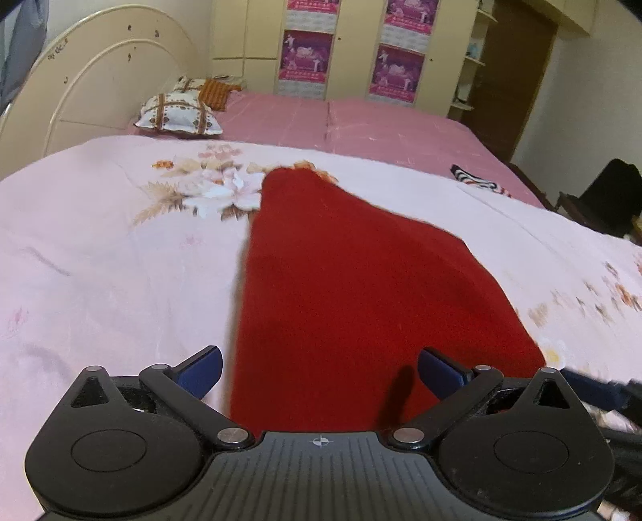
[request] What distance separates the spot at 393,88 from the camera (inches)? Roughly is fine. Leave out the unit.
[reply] 80
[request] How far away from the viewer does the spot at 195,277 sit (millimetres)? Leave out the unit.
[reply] 235
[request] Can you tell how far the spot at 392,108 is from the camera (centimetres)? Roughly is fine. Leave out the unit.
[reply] 161
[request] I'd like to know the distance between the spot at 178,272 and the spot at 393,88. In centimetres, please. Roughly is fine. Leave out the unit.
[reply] 247
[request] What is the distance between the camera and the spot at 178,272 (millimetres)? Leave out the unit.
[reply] 236
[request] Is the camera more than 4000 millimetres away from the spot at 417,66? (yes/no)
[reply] No
